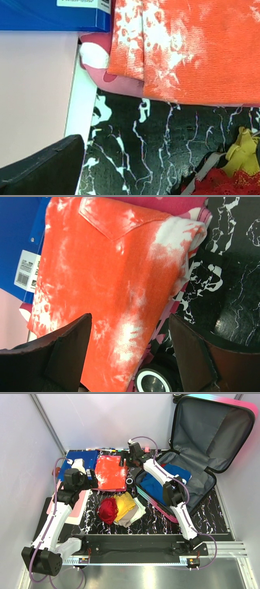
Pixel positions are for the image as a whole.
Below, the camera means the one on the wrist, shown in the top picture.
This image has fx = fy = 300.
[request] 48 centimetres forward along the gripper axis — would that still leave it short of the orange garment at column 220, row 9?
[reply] no
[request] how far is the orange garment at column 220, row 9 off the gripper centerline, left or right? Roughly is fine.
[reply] Should be 5 centimetres to the right.
